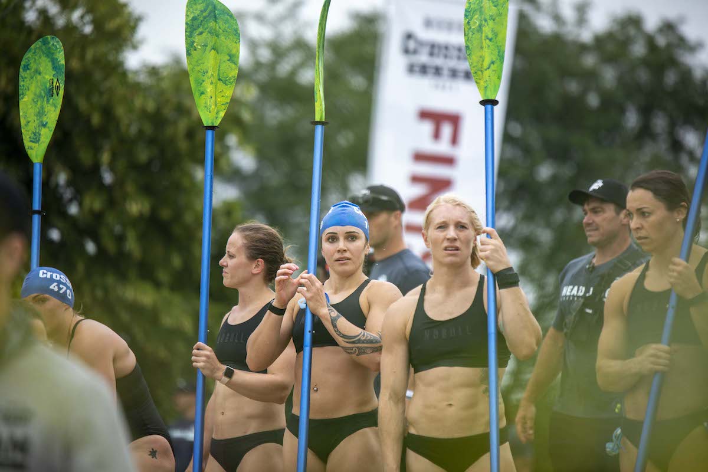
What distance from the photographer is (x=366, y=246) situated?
30.6 feet

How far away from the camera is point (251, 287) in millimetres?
9945

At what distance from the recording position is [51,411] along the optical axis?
12.8 ft

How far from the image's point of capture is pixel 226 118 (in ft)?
79.8

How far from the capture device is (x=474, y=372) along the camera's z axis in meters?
8.12

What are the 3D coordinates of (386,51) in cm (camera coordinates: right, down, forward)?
(40, -230, 2103)

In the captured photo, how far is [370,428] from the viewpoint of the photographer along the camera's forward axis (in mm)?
8891

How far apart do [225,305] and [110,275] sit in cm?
316

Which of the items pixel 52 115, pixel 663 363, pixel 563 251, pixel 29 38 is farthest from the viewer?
pixel 563 251

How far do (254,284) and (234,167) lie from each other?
38906mm

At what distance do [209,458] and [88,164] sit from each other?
12239 millimetres

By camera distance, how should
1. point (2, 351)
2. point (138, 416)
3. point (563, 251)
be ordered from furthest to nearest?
point (563, 251), point (138, 416), point (2, 351)

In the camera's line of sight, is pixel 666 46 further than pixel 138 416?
Yes

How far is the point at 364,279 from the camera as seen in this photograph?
30.7ft

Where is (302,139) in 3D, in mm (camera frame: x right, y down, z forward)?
(-1552, -2900, 50781)

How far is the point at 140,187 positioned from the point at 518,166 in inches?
839

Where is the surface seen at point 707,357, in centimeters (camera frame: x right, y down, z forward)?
(167, 58, 798)

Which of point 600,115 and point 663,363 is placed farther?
point 600,115

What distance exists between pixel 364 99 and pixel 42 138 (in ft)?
129

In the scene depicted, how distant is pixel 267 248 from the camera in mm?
10016

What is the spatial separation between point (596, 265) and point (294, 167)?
40.6 meters

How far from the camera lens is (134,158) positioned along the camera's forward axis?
22.2 metres

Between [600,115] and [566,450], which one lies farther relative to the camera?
[600,115]
